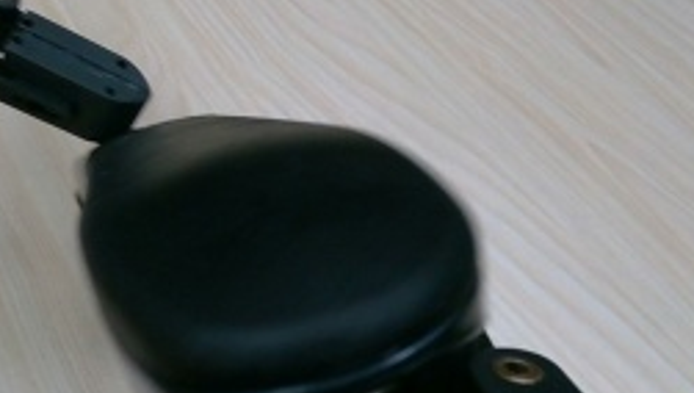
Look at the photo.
is the surface at (681, 17) behind the surface at (62, 347) depth-wise
Return a boolean.
True
Is the surface at (485, 89) out past 30 inches from the camera? Return a boolean.
False
Find the distance between the surface at (609, 26) and the camera. Roughly is fine. Write numbers in words.
Sixteen inches.
How far away does the surface at (651, 189) sit from the point where this was shot? Roughly is fine. Write numbers in words.
Thirteen inches.
Camera-to-surface at (264, 9) range? Roughly is fine. Write numbers in words.
Fifteen inches.
